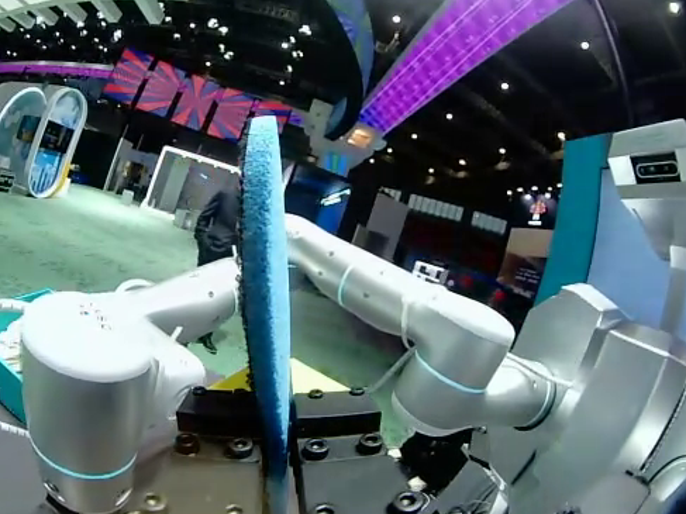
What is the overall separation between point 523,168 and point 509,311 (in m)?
3.145

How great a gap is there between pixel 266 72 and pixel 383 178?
3661 mm

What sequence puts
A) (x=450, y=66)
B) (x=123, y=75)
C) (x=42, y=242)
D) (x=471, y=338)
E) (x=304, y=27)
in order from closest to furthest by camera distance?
(x=471, y=338)
(x=42, y=242)
(x=450, y=66)
(x=304, y=27)
(x=123, y=75)

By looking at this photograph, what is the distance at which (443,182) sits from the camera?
6374mm

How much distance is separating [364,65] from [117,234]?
5.217 m

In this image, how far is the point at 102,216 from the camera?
4.505 metres

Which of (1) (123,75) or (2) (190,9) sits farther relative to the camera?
(1) (123,75)

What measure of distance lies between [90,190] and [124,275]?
4.706m

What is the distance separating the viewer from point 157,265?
3870mm

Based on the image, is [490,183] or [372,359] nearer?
[372,359]

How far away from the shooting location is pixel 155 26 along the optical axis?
3943 millimetres

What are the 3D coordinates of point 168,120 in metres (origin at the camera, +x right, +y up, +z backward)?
(-4.105, 3.363, -5.769)

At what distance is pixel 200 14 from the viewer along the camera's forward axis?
3.902 metres

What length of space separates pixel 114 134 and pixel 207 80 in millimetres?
2719

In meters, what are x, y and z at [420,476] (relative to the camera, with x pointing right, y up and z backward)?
(0.616, -1.518, -1.626)

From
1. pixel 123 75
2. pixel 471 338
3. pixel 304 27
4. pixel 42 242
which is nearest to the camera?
pixel 471 338

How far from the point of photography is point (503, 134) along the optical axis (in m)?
5.022

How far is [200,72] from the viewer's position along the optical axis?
5715 mm

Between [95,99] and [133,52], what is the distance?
153.6 centimetres

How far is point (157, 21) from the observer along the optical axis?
364.9 centimetres

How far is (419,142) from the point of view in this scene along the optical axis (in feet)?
21.440

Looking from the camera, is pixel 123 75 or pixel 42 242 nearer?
pixel 42 242

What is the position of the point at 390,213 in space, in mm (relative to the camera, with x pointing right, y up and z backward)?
(1051, 936, -6390)
